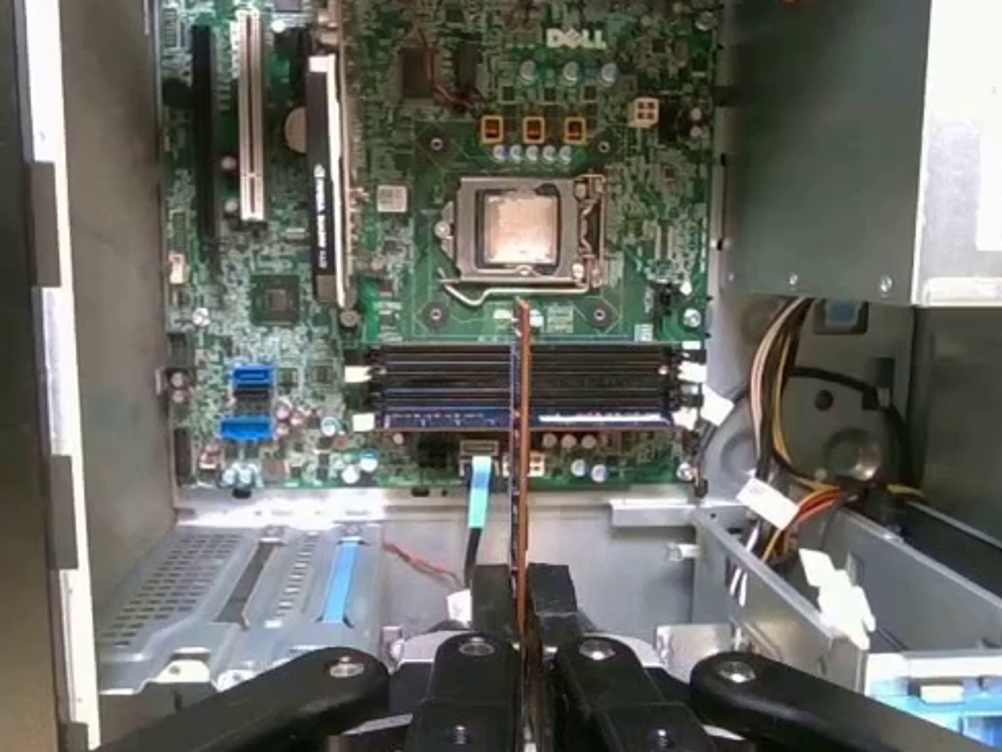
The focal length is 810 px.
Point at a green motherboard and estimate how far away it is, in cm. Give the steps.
Position in the image: (528, 118)
Edge pixels: (165, 211), (707, 211)
Size in pixels = 707 - 165 = 542 px
Physical size ≈ 24.3 cm
Distance = focal length × physical size / size in pixels = 810 × 24.3 / 542 = 36.3 cm
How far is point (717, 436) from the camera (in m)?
0.39
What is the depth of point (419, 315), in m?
0.37
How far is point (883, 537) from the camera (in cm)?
31.3
